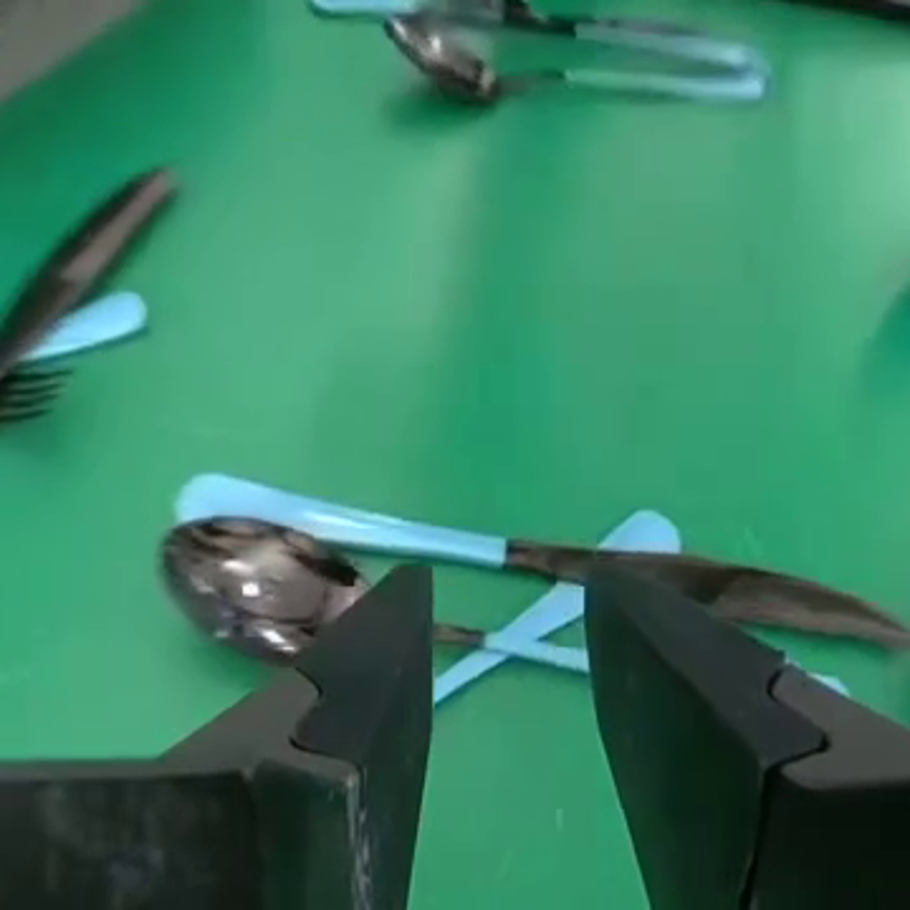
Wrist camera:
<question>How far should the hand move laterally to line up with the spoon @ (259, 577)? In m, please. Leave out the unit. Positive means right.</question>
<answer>-0.059</answer>
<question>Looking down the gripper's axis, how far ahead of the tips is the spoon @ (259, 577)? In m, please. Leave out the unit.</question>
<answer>0.098</answer>
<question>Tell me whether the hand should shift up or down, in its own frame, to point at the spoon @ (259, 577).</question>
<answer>down</answer>
